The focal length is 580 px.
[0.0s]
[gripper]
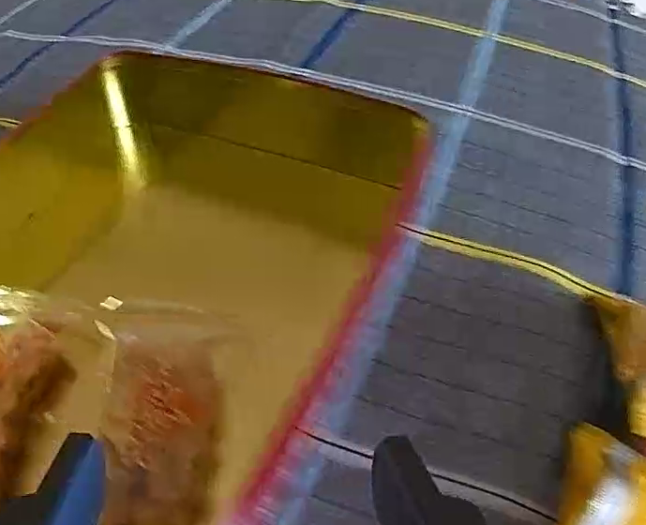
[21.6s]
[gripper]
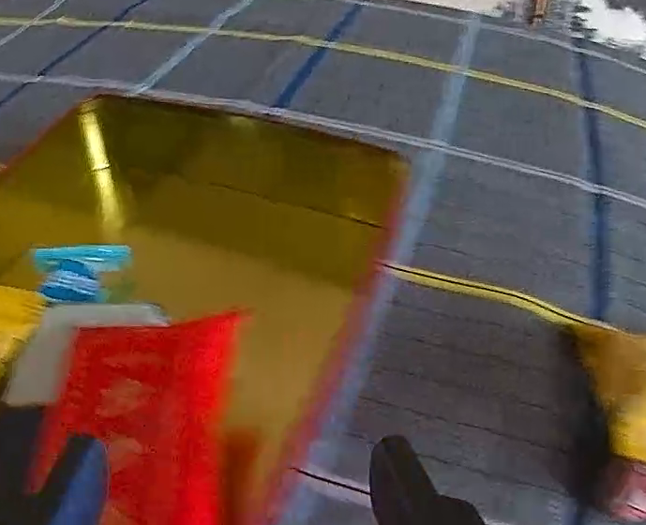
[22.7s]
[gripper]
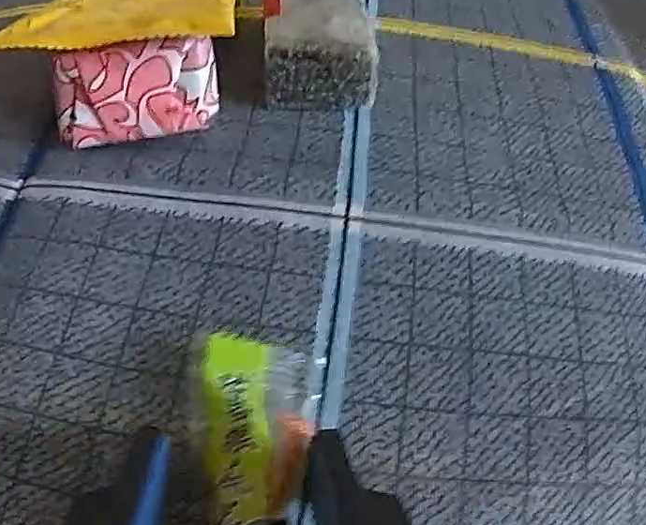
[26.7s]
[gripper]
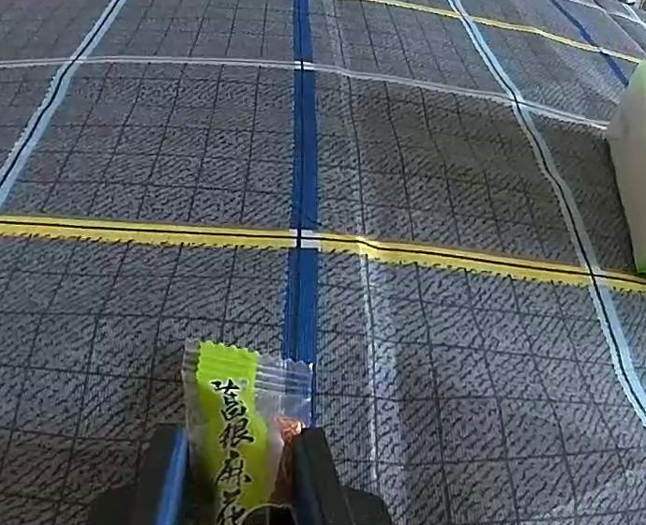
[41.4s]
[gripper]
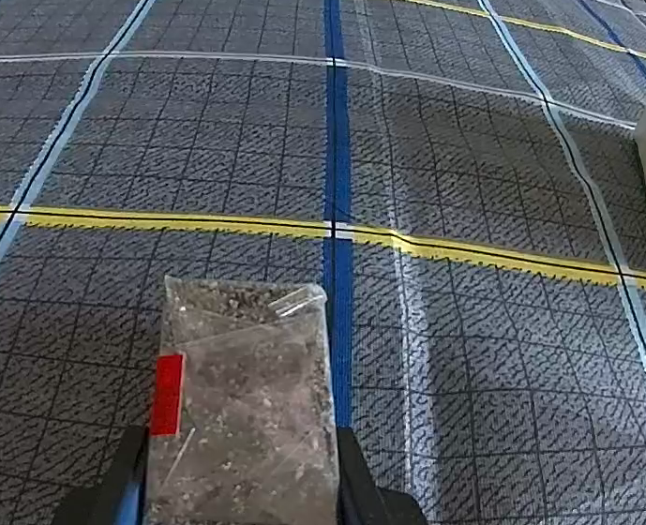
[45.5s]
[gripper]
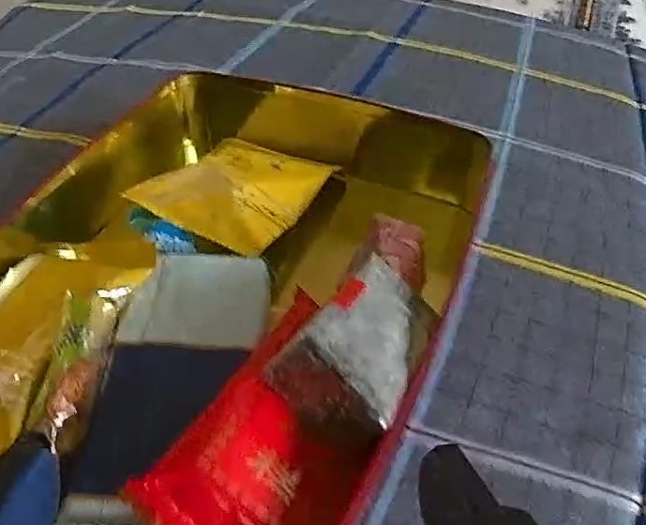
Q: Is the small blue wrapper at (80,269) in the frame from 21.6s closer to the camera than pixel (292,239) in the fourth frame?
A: Nope.
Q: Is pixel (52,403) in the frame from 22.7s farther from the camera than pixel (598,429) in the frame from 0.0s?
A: Nope.
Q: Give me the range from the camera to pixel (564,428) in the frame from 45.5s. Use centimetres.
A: About 21.0 cm.
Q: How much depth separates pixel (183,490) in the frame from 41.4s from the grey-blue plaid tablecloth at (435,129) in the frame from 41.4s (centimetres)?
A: About 13.4 cm.
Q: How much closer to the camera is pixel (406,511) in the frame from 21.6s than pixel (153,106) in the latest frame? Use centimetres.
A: 20.0 cm.
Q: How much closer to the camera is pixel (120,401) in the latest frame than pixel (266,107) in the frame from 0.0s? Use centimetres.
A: 9.7 cm.
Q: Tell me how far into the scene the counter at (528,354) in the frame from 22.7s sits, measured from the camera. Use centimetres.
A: About 14.5 cm.
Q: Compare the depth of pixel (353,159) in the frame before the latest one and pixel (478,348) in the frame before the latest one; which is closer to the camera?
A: Pixel (478,348) in the frame before the latest one.
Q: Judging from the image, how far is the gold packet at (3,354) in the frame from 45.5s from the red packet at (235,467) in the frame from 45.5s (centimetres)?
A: About 9.9 cm.
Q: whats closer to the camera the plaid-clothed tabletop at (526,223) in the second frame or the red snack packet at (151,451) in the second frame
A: The red snack packet.
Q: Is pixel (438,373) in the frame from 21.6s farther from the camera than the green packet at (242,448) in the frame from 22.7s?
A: Yep.
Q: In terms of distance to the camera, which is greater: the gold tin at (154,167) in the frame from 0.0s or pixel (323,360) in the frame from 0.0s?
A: The gold tin at (154,167) in the frame from 0.0s.
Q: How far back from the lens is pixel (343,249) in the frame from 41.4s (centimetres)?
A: About 17.4 cm.
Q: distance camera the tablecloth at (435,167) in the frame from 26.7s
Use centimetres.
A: About 21.4 cm.
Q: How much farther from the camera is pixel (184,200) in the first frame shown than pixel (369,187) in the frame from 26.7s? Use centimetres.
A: 7.7 cm.
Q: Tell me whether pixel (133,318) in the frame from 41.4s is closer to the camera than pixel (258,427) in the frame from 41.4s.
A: Nope.
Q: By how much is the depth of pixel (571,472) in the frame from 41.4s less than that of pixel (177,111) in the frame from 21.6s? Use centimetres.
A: 14.5 cm.
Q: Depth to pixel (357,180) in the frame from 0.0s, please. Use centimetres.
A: About 27.8 cm.
